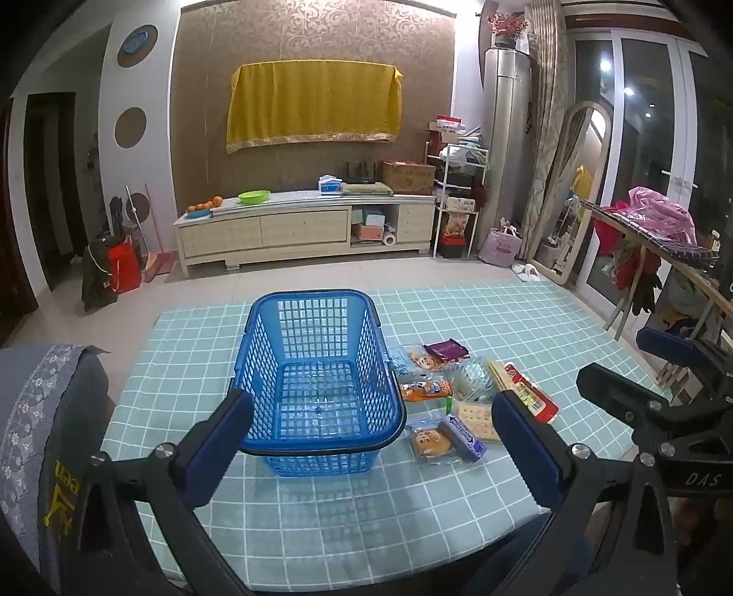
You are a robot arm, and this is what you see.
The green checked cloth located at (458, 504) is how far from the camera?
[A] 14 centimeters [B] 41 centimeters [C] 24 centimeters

[C] 24 centimeters

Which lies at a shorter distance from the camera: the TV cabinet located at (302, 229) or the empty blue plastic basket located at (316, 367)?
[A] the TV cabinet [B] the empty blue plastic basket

[B] the empty blue plastic basket

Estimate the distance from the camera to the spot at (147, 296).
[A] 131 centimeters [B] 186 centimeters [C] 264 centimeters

[A] 131 centimeters

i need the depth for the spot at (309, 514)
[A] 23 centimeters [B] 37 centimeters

[A] 23 centimeters

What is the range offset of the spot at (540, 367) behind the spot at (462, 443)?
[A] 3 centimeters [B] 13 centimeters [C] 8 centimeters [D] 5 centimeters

[B] 13 centimeters

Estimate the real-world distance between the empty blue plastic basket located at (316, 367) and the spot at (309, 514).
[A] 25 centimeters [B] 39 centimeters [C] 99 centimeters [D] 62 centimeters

[A] 25 centimeters

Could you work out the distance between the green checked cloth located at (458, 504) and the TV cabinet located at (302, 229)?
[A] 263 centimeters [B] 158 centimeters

[B] 158 centimeters

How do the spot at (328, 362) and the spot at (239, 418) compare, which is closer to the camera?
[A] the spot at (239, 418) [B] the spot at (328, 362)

[A] the spot at (239, 418)

